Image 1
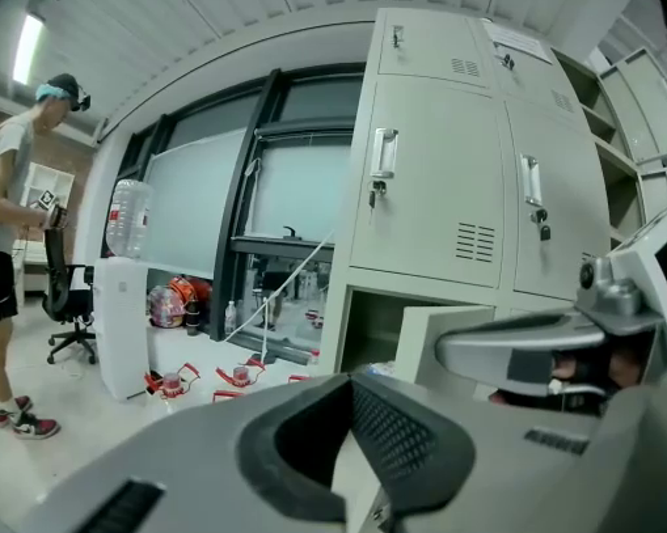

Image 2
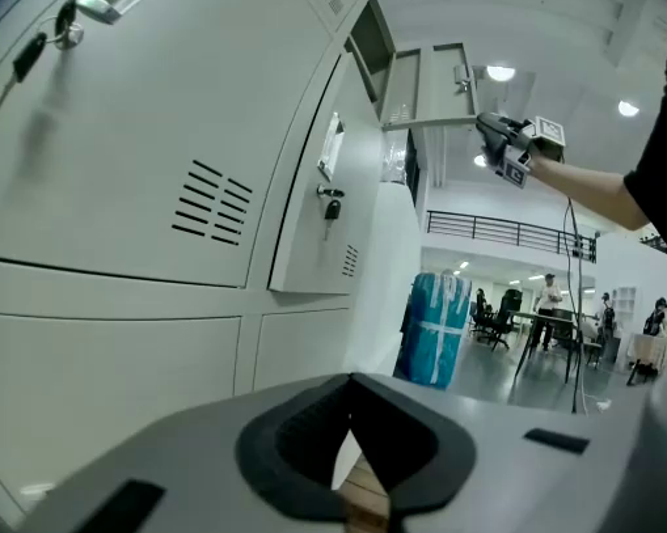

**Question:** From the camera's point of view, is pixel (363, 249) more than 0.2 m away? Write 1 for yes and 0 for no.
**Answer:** 1

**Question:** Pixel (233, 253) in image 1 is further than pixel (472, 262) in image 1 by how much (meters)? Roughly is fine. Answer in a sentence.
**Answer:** Pixel (233, 253) in image 1 is farther from the camera than pixel (472, 262) in image 1 by 1.0 m.

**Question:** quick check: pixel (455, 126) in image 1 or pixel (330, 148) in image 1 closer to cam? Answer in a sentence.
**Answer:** Out of pixel (455, 126) in image 1 and pixel (330, 148) in image 1, closest to the camera is pixel (455, 126) in image 1.

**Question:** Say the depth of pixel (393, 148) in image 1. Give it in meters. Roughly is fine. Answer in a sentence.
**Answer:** Pixel (393, 148) in image 1 sits 0.3 m from the camera.

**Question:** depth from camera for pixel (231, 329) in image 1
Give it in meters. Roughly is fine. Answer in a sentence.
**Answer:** Along the camera's viewing axis, pixel (231, 329) in image 1 is 1.3 m out.

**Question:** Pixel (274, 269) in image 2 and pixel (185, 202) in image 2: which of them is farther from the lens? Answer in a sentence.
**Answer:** Between pixel (274, 269) in image 2 and pixel (185, 202) in image 2, the one lying at greater depth is pixel (274, 269) in image 2.

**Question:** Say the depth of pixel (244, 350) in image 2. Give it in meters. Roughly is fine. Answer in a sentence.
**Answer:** Pixel (244, 350) in image 2 has a depth from the camera of 0.2 m.

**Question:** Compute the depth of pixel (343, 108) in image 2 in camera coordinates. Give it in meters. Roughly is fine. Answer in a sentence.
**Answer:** Pixel (343, 108) in image 2 sits 0.3 m from the camera.

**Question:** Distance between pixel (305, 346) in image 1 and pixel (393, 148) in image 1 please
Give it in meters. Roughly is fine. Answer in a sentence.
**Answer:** The actual distance between pixel (305, 346) in image 1 and pixel (393, 148) in image 1 is close to 1.3 m.

